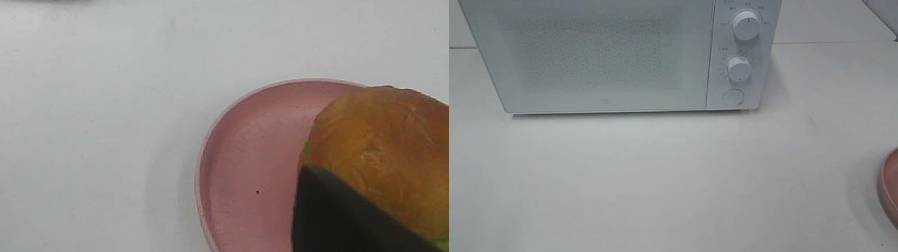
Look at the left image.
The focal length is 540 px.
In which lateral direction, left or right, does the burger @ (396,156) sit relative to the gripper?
Confirmed: right.

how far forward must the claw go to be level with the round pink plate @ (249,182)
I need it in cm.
The round pink plate @ (249,182) is 23.3 cm ahead.

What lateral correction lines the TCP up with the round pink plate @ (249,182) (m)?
0.079 m to the right, roughly.

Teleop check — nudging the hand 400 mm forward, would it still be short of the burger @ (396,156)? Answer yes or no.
no

